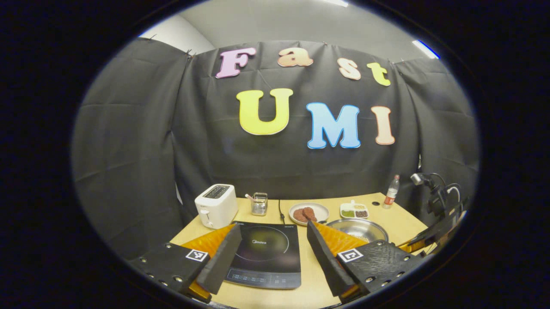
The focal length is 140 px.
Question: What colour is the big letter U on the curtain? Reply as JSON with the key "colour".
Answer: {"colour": "yellow"}

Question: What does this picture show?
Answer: It shows a fisheye view of your gripper over a table set with a toaster, a cooktop and food, in front of a dark curtain with colourful letters.

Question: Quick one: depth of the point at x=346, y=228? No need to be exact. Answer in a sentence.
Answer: The range from the camera to the point at x=346, y=228 is 18 inches.

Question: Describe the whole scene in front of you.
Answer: Your two gripper fingers, each with a black-and-white square marker, reach over a light wooden table holding a white toaster, a black cooktop, a plate of food, a metal pan and a bottle. Behind the table hangs a dark curtain with colourful letters spelling "Fast UMI". The view is a round fisheye image with black around it.

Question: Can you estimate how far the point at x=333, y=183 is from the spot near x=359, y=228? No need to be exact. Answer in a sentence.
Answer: As the crow flies, the spot near x=359, y=228 to the point at x=333, y=183 is 17 inches.

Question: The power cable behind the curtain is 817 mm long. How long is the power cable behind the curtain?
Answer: 817 mm

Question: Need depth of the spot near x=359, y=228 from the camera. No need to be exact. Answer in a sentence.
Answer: In this image, the depth of the spot near x=359, y=228 is roughly 17 inches.

